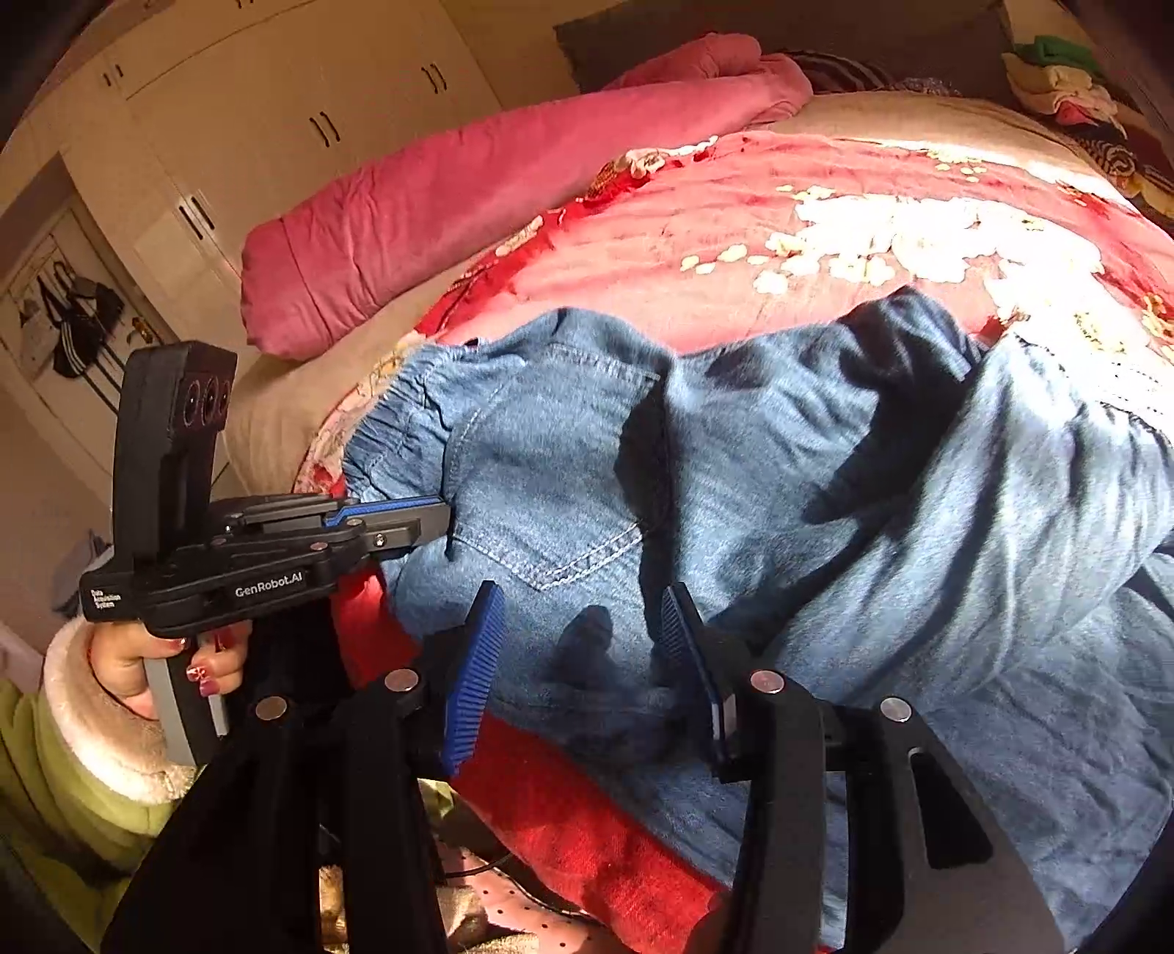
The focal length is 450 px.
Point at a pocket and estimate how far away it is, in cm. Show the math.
Position in the image: (556, 472)
Edges: (480, 551), (659, 377)
Span in pixels = √((659 − 480)² + (551 − 377)²) = 250 px
Actual span ≈ 10.2 cm
Depth = focal length × actual span ÷ span in pixels = 450 × 10.2 ÷ 250 = 18.4 cm
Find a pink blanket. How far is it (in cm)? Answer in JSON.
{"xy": [381, 230], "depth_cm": 52.7}
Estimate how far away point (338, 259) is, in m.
0.523
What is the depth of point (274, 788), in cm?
4.4
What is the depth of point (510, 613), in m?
0.165
